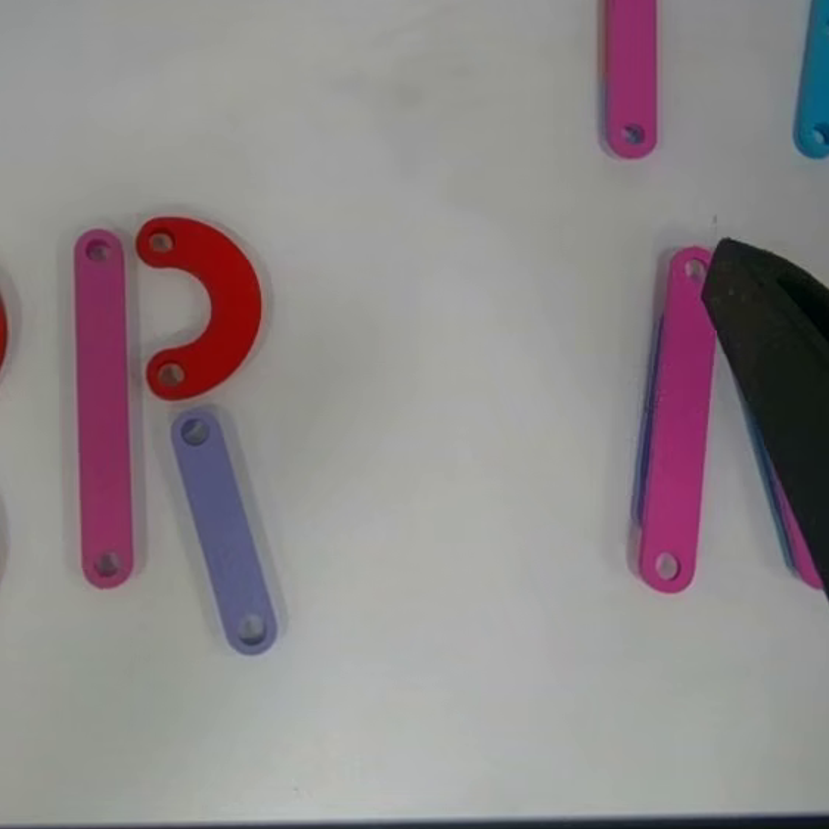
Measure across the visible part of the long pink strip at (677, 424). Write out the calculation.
Actual span ≈ 13.0 cm
Edges: (663, 590), (693, 248)
Span in pixels = √((693 - 663)² + (590 - 248)²) = 343 px
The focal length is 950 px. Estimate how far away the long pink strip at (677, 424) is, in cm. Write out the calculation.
Depth = focal length · actual span / span in pixels = 950 · 13.0 / 343 = 36.0 cm
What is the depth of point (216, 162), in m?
0.38
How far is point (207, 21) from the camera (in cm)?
39.1
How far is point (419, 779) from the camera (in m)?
0.32
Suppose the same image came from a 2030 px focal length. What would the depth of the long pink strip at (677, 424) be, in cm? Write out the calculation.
Depth = focal length · actual span / span in pixels = 2030 · 13.0 / 343 = 76.9 cm
